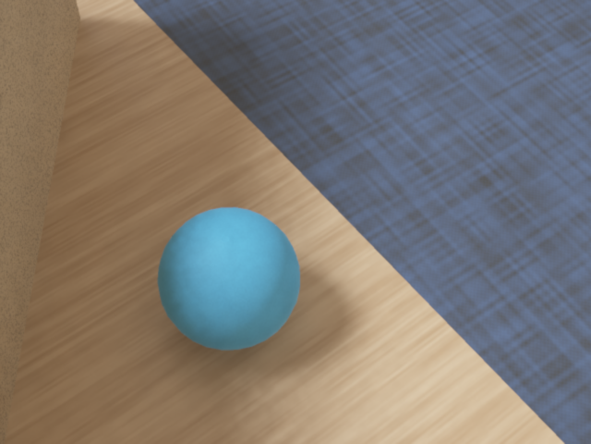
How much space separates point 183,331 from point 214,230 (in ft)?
0.139

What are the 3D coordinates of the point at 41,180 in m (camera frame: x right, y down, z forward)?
(-0.115, -0.019, 0.394)

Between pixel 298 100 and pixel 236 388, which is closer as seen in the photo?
pixel 236 388

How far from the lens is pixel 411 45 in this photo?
0.466 m

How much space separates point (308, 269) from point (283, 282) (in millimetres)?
56

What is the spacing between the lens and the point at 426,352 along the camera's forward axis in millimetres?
363

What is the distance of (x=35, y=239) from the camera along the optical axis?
1.259ft

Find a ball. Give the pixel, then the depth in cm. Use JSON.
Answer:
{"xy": [228, 278], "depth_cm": 32.1}

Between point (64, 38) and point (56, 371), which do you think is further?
point (64, 38)

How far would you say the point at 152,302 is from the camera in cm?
37.5

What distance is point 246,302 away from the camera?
32.3cm

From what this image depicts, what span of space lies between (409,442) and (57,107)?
0.752 feet

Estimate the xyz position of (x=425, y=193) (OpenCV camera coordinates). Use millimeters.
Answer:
(61, -13, 410)

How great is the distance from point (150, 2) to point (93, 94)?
7.4 centimetres

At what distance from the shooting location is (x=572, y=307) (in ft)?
1.236

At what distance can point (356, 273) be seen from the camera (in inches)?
15.13

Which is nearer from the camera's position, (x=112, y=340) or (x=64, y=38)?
(x=112, y=340)

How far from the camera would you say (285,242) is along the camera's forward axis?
13.37 inches
